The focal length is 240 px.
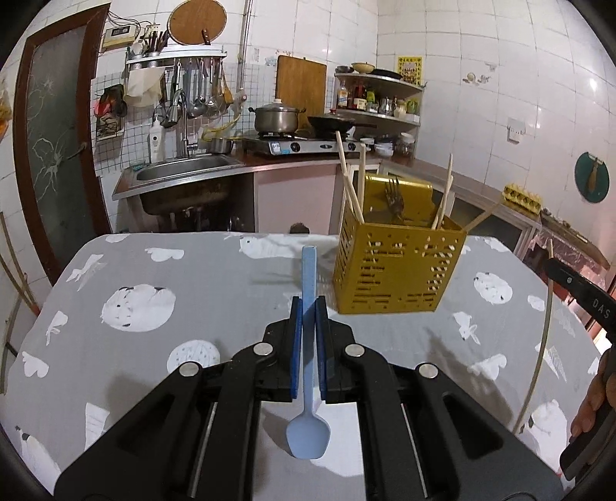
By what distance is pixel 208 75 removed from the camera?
3.413ft

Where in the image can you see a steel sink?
(180,171)

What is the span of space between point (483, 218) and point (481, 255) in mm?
298

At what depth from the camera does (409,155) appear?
1772 mm

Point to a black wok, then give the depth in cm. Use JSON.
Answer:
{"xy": [330, 123], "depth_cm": 132.5}

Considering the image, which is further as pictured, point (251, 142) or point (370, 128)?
point (370, 128)

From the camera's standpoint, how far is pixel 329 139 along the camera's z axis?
1.380 m

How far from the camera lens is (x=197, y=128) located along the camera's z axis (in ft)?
3.828

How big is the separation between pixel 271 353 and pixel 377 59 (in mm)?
2542

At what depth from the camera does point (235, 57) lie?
109.2 centimetres

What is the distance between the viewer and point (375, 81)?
1.522 metres

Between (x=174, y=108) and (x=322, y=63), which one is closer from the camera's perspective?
(x=174, y=108)

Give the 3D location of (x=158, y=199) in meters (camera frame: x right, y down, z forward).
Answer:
(-0.628, -0.193, 0.845)

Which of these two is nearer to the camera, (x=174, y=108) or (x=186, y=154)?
(x=174, y=108)

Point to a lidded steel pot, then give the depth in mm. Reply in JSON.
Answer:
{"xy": [275, 118], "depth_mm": 1117}

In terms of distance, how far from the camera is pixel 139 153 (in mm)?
1050

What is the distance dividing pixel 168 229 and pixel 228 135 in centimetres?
70.9

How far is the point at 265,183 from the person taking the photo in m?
1.079

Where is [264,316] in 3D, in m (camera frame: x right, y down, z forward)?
(-0.053, 0.087, 0.283)

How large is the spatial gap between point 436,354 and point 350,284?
5.63 inches
